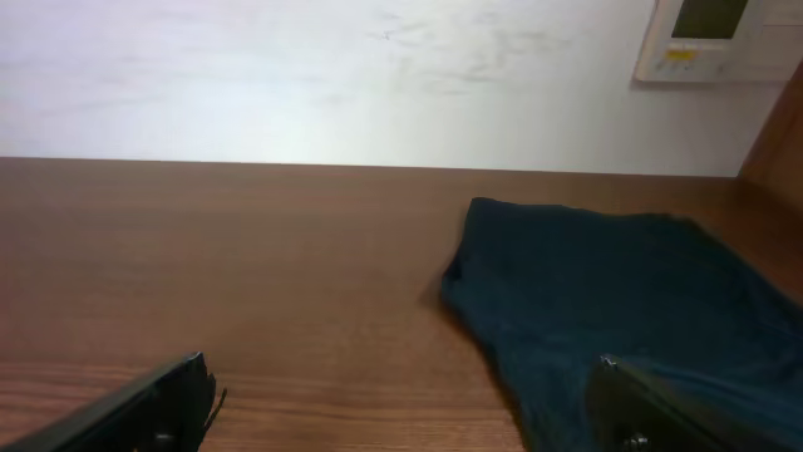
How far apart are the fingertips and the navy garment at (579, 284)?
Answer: About 330 millimeters.
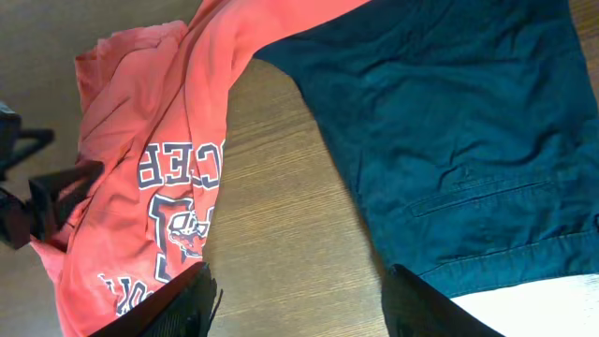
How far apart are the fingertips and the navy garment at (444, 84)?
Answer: About 291 millimeters.
